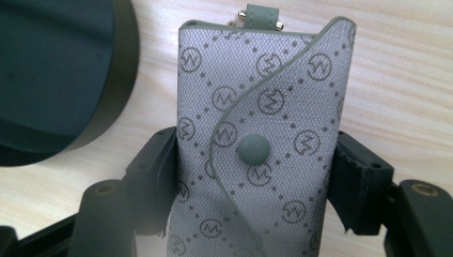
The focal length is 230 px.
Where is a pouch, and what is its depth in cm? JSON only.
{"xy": [262, 155], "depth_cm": 7.5}
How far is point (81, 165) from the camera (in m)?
0.164
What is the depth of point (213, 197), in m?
0.081
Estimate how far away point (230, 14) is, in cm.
14.3
